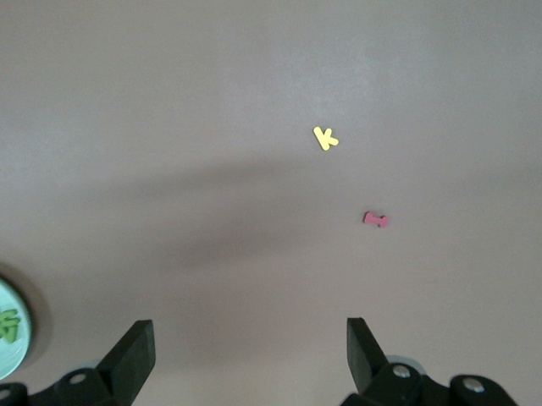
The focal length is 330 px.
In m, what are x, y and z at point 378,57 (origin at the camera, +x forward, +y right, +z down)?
(0.419, 0.137, -0.190)

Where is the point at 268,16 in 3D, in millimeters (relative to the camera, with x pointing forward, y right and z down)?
(411, -6, -238)

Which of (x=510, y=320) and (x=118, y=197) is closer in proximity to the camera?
(x=118, y=197)

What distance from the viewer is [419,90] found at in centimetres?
42.7

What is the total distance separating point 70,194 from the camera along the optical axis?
1.528 feet

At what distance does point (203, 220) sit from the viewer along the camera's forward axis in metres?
0.470

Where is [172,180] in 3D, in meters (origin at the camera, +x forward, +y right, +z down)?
(0.458, -0.140, -0.033)

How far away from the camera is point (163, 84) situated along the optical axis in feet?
1.412

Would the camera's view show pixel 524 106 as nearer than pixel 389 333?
Yes

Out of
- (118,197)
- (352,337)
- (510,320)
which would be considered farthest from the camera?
(510,320)

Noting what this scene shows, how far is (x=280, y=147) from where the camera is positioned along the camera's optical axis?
0.446 metres

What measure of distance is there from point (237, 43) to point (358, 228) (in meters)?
0.299

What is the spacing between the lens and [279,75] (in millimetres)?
426

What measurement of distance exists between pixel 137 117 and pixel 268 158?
0.606 feet

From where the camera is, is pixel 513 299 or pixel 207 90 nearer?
pixel 207 90

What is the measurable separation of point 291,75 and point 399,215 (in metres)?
0.243

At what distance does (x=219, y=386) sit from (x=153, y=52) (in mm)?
513

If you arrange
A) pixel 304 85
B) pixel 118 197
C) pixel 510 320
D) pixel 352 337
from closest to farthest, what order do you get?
pixel 352 337, pixel 304 85, pixel 118 197, pixel 510 320

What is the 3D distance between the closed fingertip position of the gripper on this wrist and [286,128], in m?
0.322

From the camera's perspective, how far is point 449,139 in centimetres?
44.0

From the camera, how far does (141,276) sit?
491mm

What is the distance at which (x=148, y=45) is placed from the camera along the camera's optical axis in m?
0.420

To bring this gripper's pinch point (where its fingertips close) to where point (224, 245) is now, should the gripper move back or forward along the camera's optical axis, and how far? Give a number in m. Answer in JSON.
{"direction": "forward", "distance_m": 0.315}

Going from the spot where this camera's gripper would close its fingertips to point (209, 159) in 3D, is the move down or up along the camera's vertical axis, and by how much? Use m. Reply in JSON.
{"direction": "up", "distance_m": 0.122}

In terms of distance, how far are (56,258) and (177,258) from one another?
18.4 centimetres

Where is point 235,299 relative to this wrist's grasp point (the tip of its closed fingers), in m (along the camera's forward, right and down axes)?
(0.333, -0.045, 0.084)

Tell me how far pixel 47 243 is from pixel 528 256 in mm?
709
